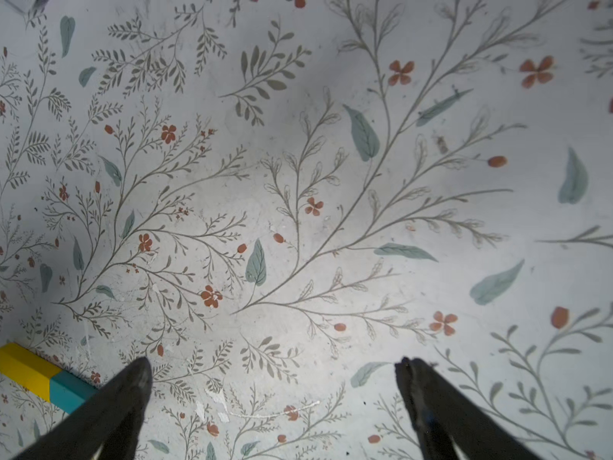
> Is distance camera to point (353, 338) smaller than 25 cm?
yes
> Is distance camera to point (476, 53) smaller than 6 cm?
no
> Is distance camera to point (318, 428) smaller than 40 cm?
yes
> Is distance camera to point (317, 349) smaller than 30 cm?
yes
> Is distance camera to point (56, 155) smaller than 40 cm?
yes
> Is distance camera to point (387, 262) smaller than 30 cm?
yes
